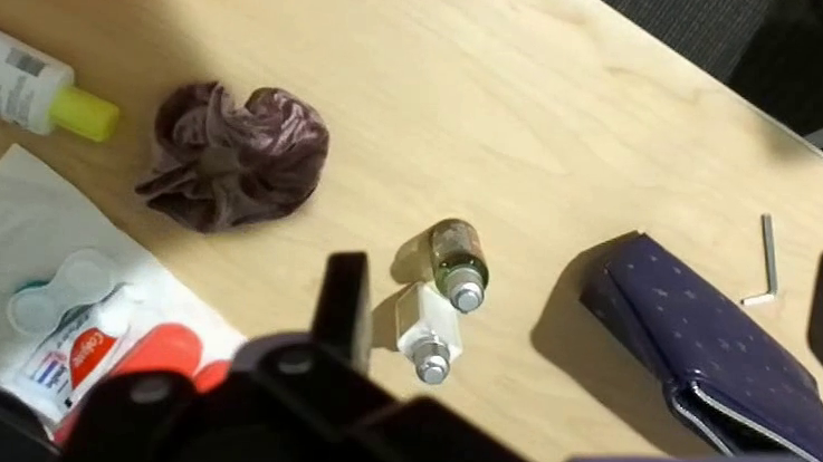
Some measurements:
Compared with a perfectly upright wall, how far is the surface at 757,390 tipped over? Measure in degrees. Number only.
7
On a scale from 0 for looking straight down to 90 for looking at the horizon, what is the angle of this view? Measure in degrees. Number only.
22
